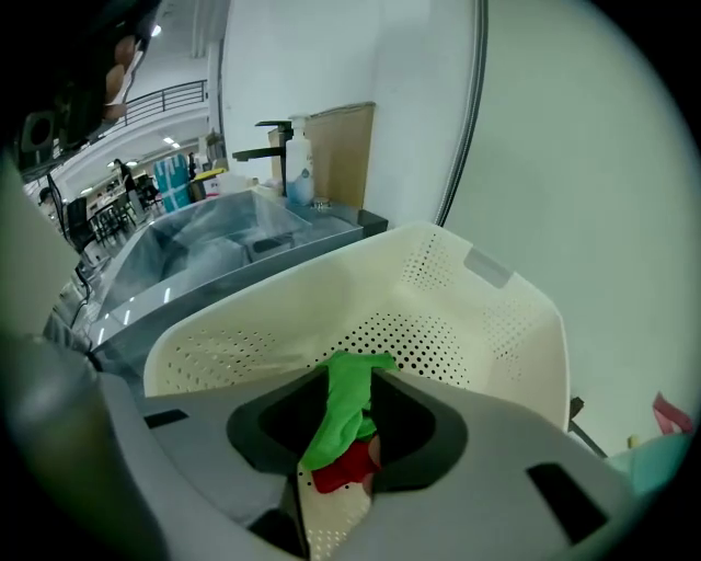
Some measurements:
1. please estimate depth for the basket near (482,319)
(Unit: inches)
8.9 in, roughly.
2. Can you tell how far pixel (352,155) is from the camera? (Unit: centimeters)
Roughly 28.5 cm.
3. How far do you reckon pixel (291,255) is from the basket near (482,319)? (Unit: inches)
Looks like 11.9 in.
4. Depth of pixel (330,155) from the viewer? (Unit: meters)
0.326 m, roughly.
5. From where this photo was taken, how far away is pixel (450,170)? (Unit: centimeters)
Its depth is about 31.8 cm.
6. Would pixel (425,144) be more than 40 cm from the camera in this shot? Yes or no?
no
